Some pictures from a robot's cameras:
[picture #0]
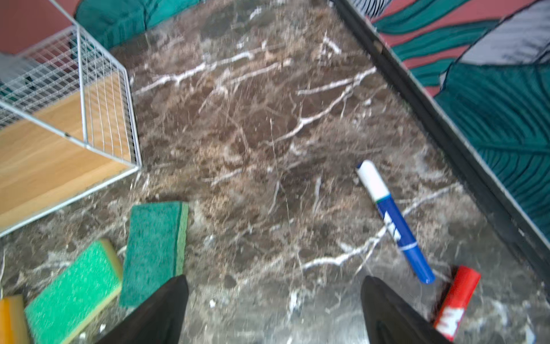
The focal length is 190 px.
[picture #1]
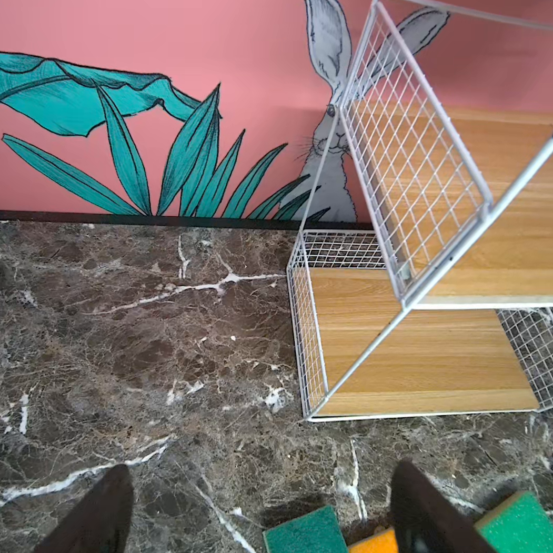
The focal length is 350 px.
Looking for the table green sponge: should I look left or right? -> right
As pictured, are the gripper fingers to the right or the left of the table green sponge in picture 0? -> right
